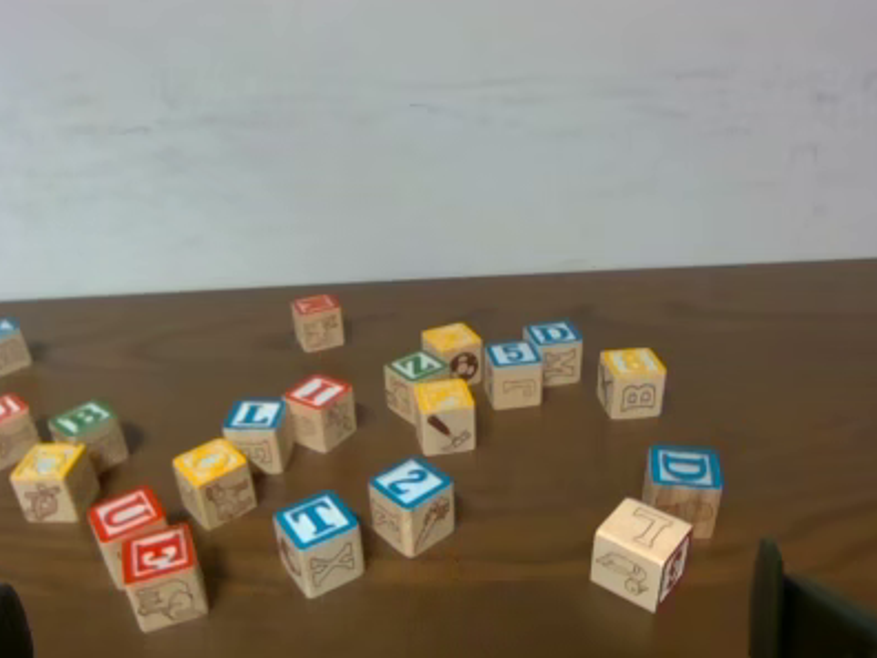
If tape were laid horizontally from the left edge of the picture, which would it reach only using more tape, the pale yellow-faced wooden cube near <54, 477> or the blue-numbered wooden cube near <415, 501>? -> the blue-numbered wooden cube
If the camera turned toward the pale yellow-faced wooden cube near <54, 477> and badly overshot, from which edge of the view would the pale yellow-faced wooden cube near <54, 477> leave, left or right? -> right
